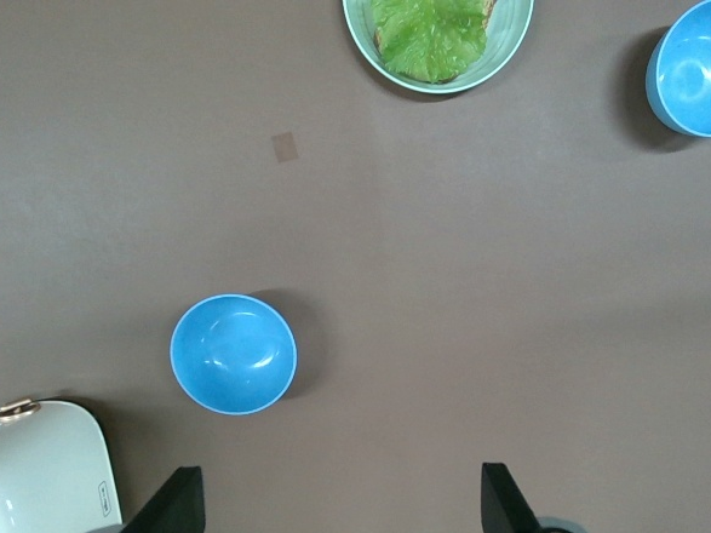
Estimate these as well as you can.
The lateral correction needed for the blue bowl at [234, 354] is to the left.
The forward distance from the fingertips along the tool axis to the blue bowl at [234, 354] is 38.1cm.
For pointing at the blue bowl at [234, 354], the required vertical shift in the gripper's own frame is down.
